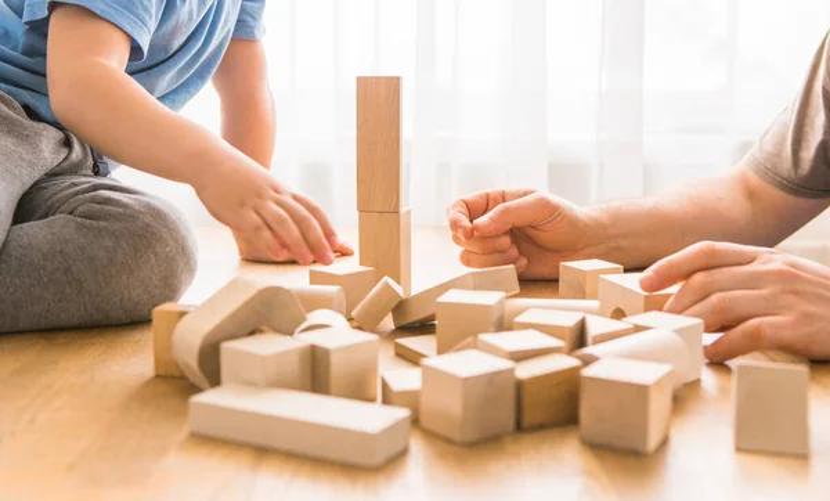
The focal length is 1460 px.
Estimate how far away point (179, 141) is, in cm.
97.7
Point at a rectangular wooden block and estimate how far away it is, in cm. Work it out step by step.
Location: (302, 424)
Edges: (191, 407), (407, 438)
Apparent size = √((407 - 191)² + (438 - 407)²) = 218 px
Actual size ≈ 11.1 cm
Depth = focal length · actual size / apparent size = 1460 · 11.1 / 218 = 74.3 cm
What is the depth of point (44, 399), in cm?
82.3
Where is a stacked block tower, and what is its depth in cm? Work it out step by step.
Location: (382, 181)
Edges: (374, 76), (404, 292)
Apparent size = √((404 - 374)² + (292 - 76)²) = 218 px
Actual size ≈ 15.1 cm
Depth = focal length · actual size / apparent size = 1460 · 15.1 / 218 = 101.1 cm
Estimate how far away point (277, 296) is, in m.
0.84
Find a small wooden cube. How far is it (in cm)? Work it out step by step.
Location: (625, 404)
Edges: (580, 420), (671, 389)
Apparent size = √((671 - 580)² + (420 - 389)²) = 96 px
Actual size ≈ 5.0 cm
Depth = focal length · actual size / apparent size = 1460 · 5.0 / 96 = 76.0 cm
